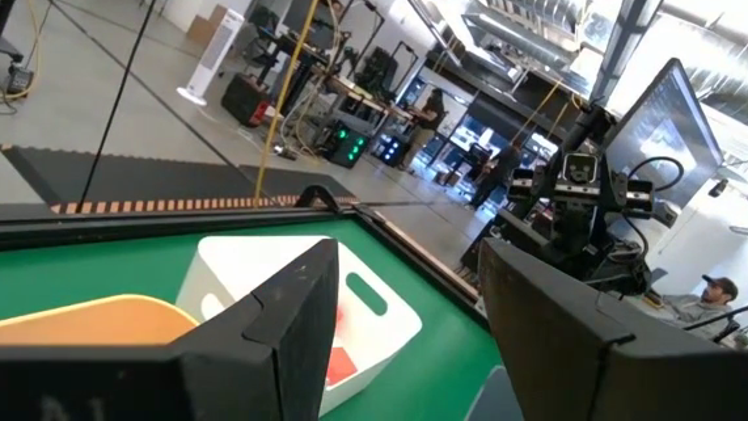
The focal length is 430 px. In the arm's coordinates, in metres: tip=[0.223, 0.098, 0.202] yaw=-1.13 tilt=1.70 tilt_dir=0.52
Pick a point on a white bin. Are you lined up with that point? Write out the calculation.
White bin: at (237, 261)
Going straight down, the gripper lands: below the image
Gap right in the image ~ -0.052 m
Gap up in the image ~ 0.219 m
Image right, in the arm's axes = (cos(yaw), sin(yaw)) = (cos(-1.13), sin(-1.13)) = (0.427, -0.904)
Image up, in the arm's axes = (-sin(yaw), cos(yaw)) = (0.904, 0.427)
Move = gap right * image right + gap up * image up = -0.052 * (0.427, -0.904) + 0.219 * (0.904, 0.427) = (0.176, 0.141) m
Target = tip + move = (0.223, 0.098) + (0.176, 0.141) = (0.399, 0.239) m
Distance to move = sqrt(0.176**2 + 0.141**2) = 0.226 m
Lined up (within 0.02 m)? 0.226 >= 0.02, so no
